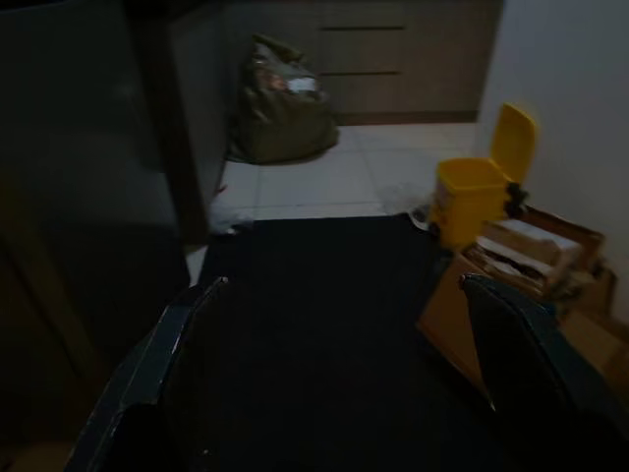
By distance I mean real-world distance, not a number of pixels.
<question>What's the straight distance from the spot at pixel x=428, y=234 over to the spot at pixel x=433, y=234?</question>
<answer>0.02m.</answer>
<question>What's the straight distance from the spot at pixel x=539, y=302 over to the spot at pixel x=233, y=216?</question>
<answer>1.02m.</answer>
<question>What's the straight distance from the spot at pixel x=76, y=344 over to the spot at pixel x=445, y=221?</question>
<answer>1.06m.</answer>
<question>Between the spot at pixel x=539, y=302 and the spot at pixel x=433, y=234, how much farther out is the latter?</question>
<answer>0.59m.</answer>
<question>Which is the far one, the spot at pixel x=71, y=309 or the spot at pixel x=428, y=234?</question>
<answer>The spot at pixel x=428, y=234.</answer>
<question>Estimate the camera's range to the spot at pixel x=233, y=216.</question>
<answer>1.47m.</answer>
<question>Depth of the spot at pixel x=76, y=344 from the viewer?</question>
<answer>0.73m.</answer>
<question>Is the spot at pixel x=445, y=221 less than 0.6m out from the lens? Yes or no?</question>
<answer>No.</answer>
